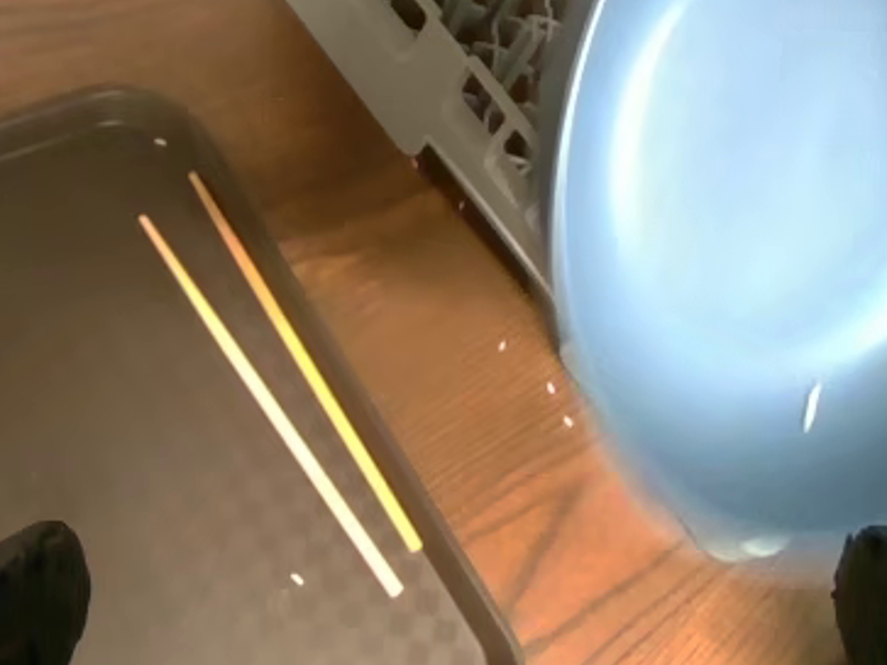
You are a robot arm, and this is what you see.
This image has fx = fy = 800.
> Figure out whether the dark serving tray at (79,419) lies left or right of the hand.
left
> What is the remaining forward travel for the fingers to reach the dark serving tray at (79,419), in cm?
approximately 24.6 cm
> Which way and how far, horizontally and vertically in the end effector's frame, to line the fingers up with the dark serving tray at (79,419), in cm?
left: 18.9 cm; down: 15.5 cm
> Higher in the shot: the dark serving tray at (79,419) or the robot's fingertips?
the dark serving tray at (79,419)
